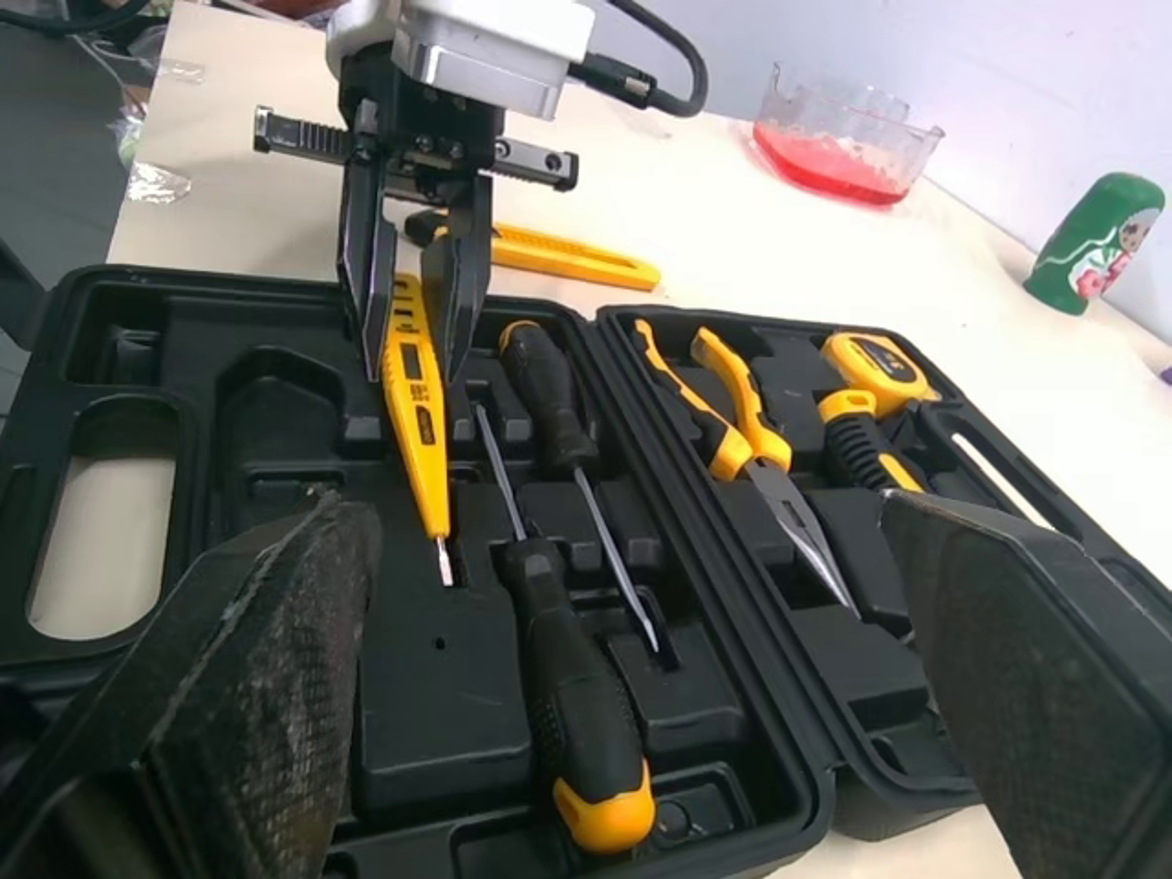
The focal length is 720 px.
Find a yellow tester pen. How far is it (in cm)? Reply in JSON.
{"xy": [412, 383], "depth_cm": 23.6}
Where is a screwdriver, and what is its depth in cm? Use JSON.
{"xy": [535, 361], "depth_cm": 27.8}
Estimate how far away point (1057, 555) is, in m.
0.07
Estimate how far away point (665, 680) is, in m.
0.19
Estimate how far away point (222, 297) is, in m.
0.26
